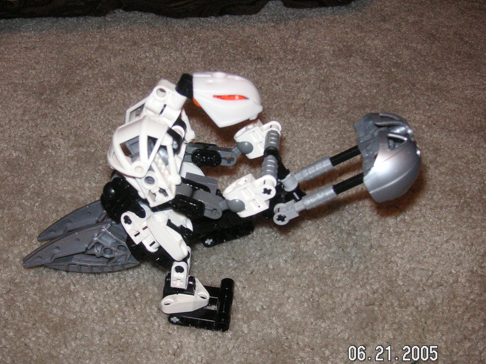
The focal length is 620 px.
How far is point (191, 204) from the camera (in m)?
0.27
